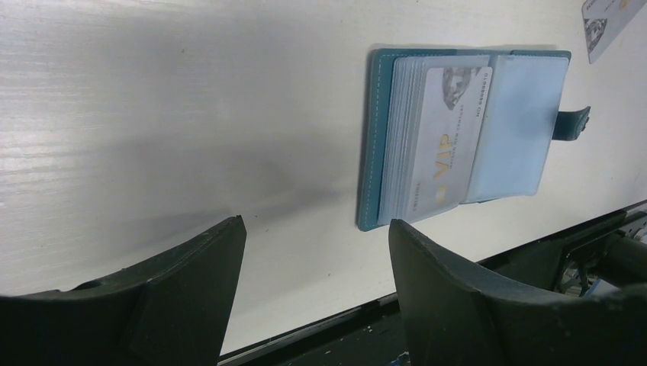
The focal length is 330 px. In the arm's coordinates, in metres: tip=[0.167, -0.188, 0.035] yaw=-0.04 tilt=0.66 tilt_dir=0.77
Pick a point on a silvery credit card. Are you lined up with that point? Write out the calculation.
Silvery credit card: pixel (457, 85)
Going straight down, the gripper lands at: (292, 196)
Offset right in the picture ≈ 0.091 m
Offset up in the picture ≈ 0.053 m
Picture right, in the arm's axes = (cos(yaw), sin(yaw)) = (cos(-0.04), sin(-0.04)) = (0.999, -0.040)
Picture up, in the arm's axes = (-sin(yaw), cos(yaw)) = (0.040, 0.999)
Move = offset right × picture right + offset up × picture up = 0.091 × (0.999, -0.040) + 0.053 × (0.040, 0.999) = (0.093, 0.049) m
New position = tip + move = (0.167, -0.188) + (0.093, 0.049) = (0.260, -0.139) m
Length of the move = √(0.093² + 0.049²) = 0.105 m
Lined up (within 0.02 m)? 0.105 ≥ 0.02, so no
